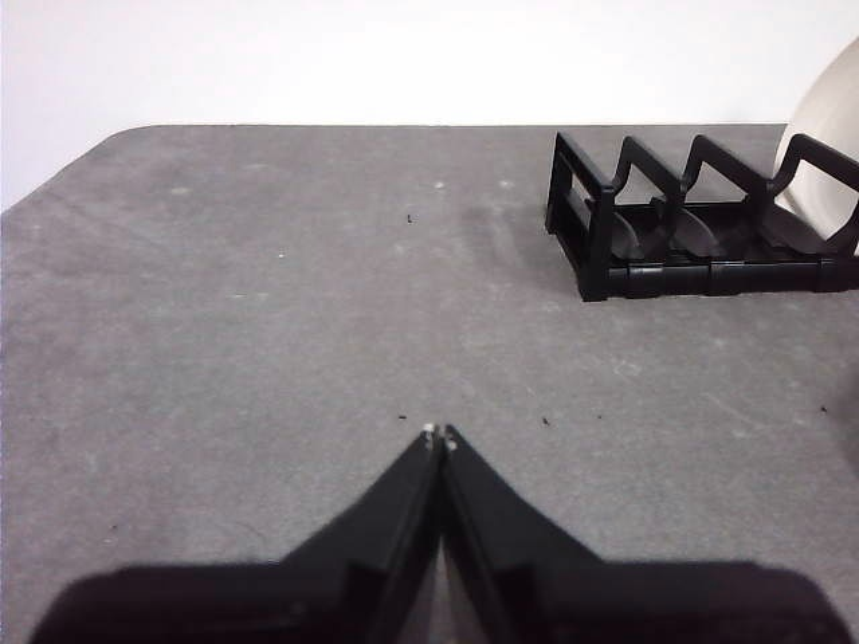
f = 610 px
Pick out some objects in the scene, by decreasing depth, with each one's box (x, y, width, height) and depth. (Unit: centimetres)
white plate: [774, 39, 85, 198], 48.7 cm
black dish rack: [545, 133, 314, 168], 42.0 cm

